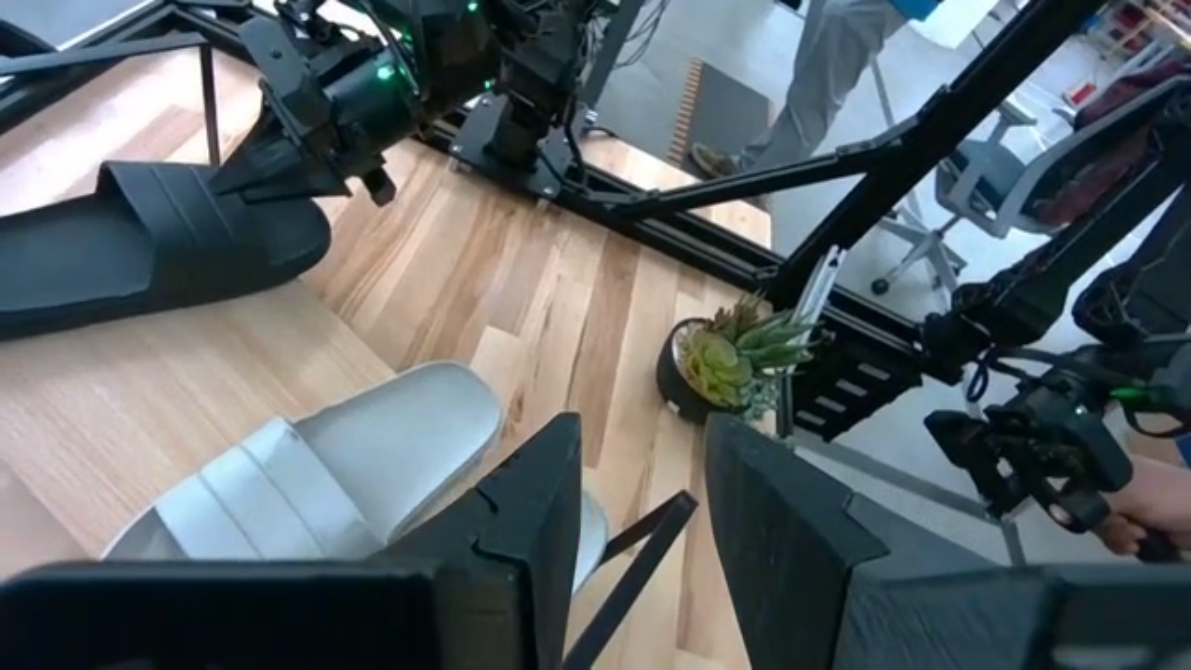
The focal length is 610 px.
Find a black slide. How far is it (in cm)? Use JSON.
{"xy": [155, 244], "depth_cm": 35.9}
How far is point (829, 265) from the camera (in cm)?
67.5
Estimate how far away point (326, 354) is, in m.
0.426
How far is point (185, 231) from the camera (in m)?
0.370
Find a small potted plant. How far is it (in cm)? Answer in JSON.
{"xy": [730, 352], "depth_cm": 54.8}
